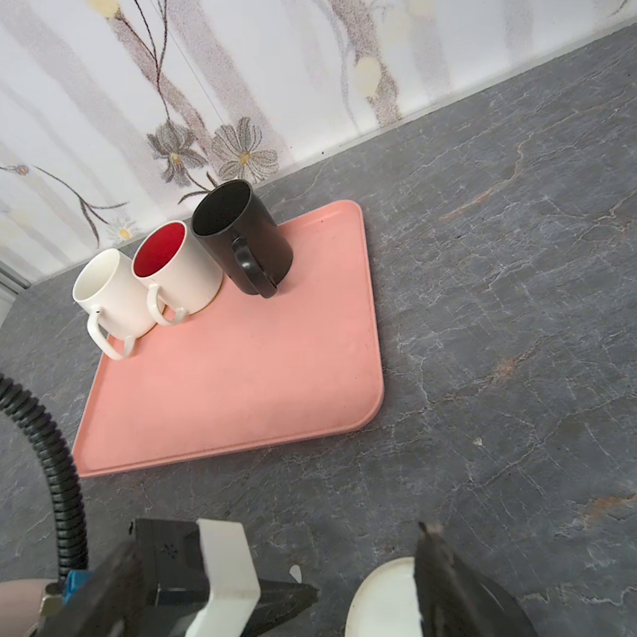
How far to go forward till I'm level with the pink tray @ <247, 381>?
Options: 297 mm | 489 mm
297 mm
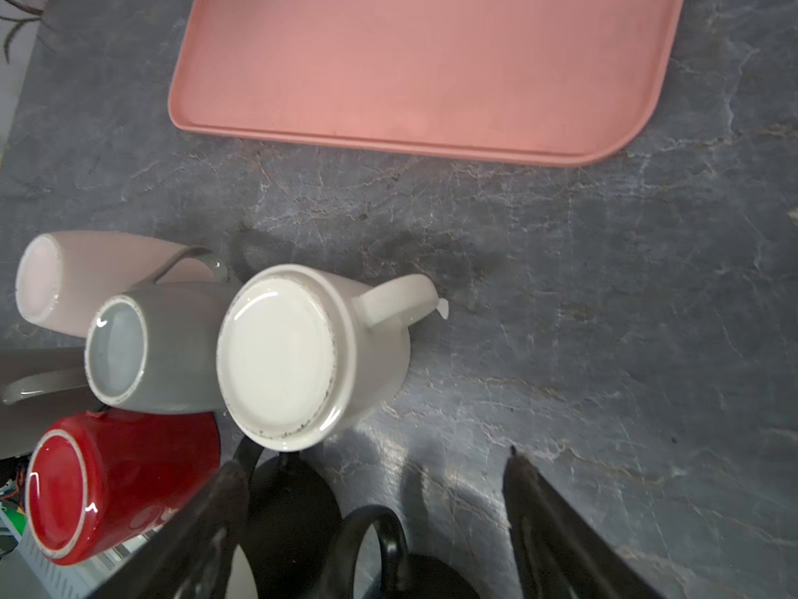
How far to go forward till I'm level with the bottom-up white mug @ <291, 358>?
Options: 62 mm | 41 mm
62 mm
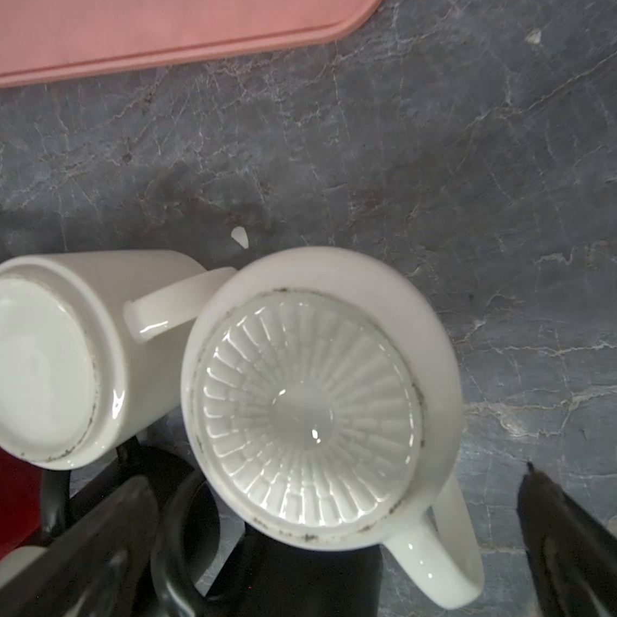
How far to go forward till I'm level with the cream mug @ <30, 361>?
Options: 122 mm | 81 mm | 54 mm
54 mm
